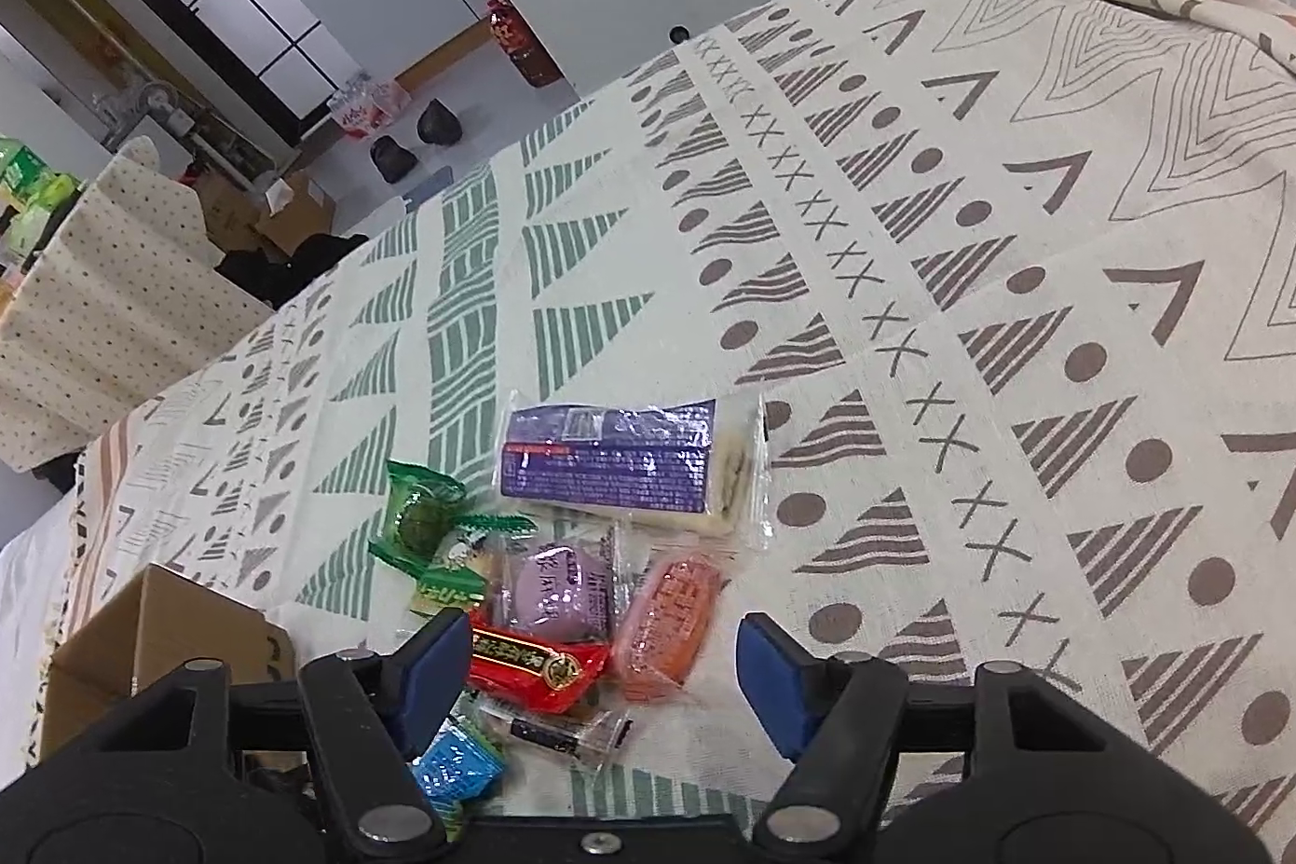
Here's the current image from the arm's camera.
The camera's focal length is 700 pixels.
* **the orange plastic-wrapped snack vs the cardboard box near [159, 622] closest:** the orange plastic-wrapped snack
